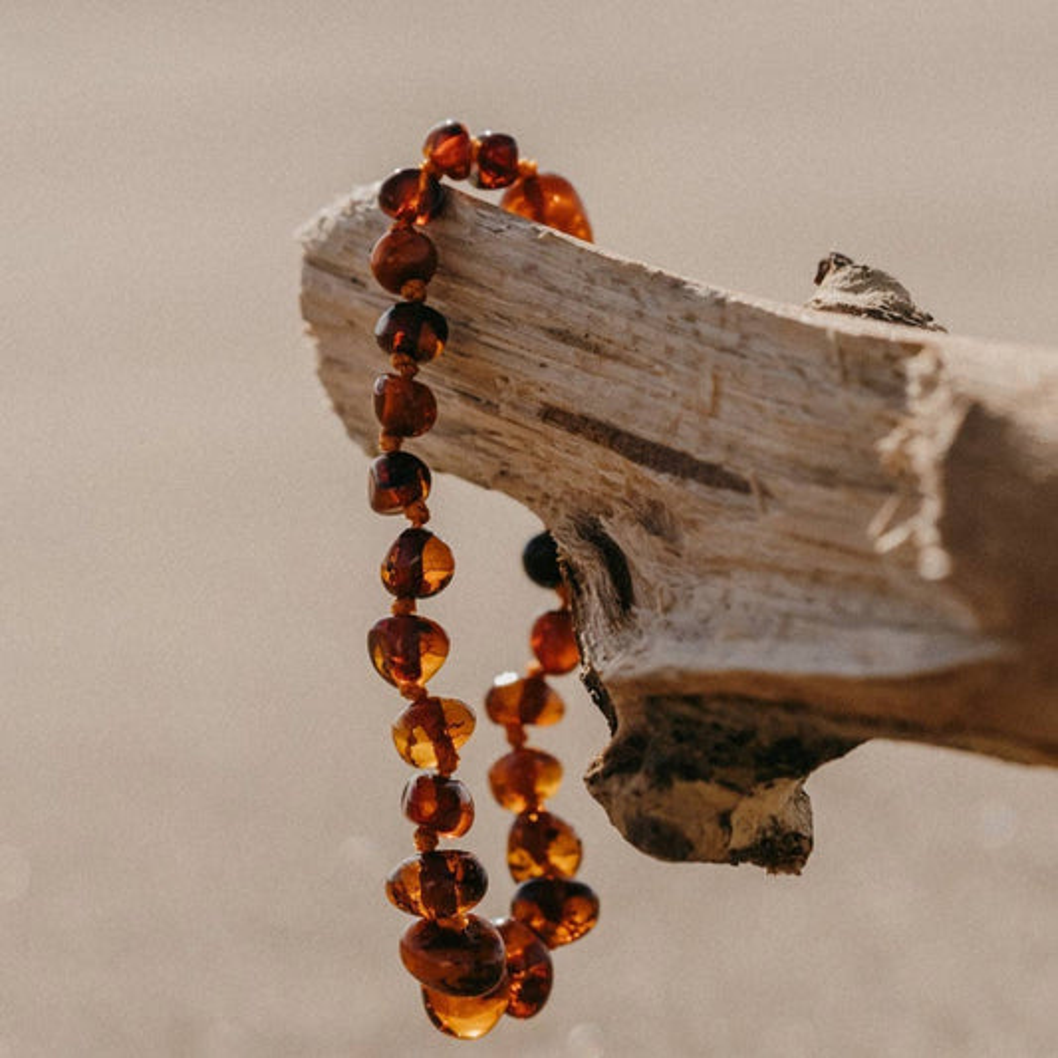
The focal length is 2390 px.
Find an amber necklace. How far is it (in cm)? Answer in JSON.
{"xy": [415, 646], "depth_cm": 23.1}
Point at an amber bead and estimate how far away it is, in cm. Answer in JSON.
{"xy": [455, 955], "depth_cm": 23.2}
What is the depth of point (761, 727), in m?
0.199
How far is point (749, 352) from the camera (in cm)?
20.3
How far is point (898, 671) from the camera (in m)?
0.185
